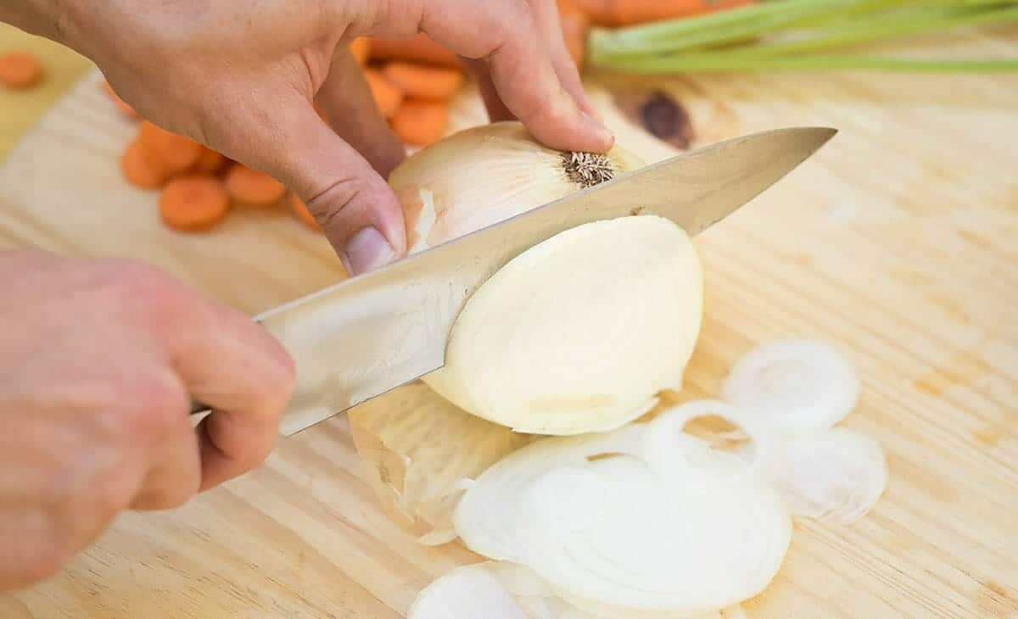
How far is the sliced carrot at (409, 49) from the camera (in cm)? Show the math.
Endpoints: (370, 50), (459, 59)
Real size ≈ 3.4 cm
Size in the image = √((459 − 370)² + (59 − 50)²) = 89 px
Focal length ≈ 1420 px
Distance = focal length × real size ÷ size in the image = 1420 × 3.4 ÷ 89 = 54.2 cm
